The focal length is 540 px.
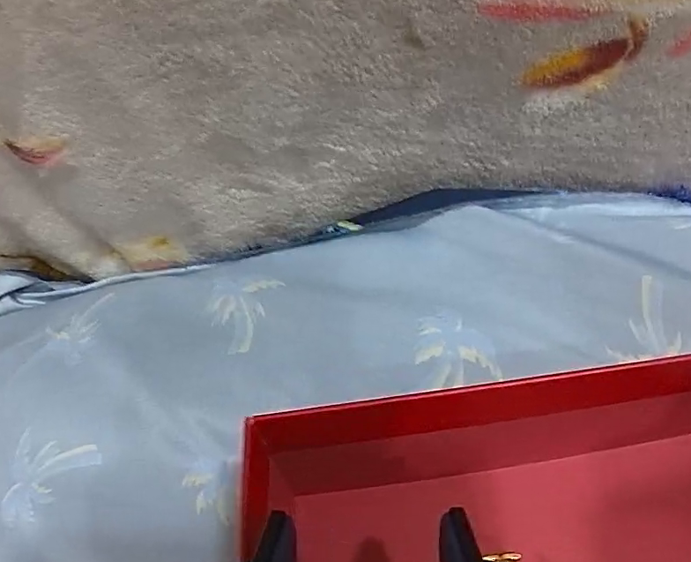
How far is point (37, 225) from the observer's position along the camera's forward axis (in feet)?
0.915

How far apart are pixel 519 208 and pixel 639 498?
0.145m

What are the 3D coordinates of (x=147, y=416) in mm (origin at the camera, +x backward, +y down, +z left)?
(-206, 53, 81)

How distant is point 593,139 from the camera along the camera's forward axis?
229mm

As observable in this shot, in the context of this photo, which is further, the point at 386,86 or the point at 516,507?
the point at 386,86

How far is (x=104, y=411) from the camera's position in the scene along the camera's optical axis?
20.9cm

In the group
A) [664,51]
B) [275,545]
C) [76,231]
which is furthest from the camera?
[76,231]

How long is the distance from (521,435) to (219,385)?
0.399 feet

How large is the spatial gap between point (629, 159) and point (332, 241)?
0.502ft

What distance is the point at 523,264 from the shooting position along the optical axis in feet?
0.739

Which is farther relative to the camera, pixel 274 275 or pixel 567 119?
pixel 274 275

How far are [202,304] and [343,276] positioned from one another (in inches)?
2.74

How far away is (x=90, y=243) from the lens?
0.961ft

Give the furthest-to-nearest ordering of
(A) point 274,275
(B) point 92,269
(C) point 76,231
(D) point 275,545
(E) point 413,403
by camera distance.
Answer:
(B) point 92,269, (C) point 76,231, (A) point 274,275, (E) point 413,403, (D) point 275,545

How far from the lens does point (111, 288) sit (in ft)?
0.926

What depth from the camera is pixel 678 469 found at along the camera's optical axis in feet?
0.503

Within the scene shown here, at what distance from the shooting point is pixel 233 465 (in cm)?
18.8

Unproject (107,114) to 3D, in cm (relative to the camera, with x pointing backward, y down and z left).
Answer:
(-22.8, -8.1, 10.9)

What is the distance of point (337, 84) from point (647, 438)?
183 mm

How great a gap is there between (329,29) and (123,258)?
17.7 centimetres

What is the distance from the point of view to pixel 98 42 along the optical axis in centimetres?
20.0

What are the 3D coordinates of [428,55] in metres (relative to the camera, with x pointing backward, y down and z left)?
(-0.207, -0.094, -0.033)

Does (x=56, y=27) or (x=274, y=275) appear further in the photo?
(x=274, y=275)
